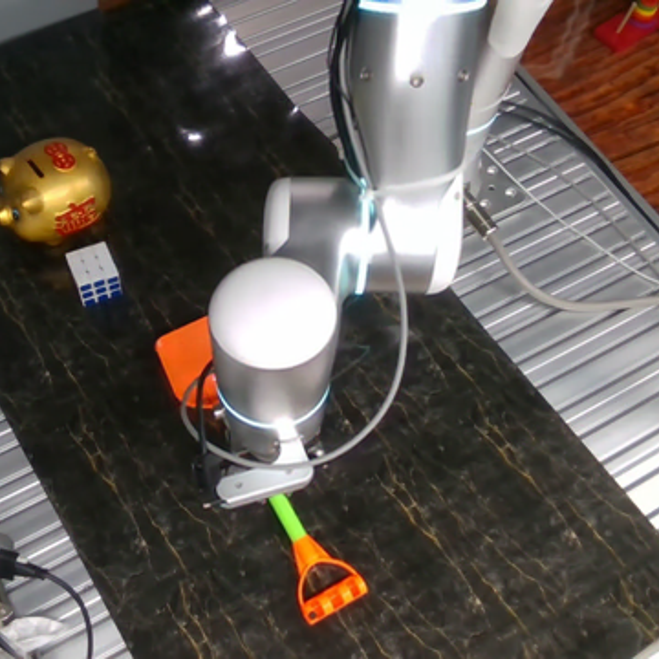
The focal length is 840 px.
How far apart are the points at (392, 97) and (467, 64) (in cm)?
6.1
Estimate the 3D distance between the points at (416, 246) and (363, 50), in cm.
16.0
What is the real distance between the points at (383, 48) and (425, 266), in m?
0.178
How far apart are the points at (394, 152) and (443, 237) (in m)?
0.083
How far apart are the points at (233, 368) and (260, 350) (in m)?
0.050
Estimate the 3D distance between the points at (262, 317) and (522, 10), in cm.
53.3
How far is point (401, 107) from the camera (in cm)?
62.8
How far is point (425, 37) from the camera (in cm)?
60.1
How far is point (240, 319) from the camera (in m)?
0.584
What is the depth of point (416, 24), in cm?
59.7
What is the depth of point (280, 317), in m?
0.581
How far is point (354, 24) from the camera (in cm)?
62.6
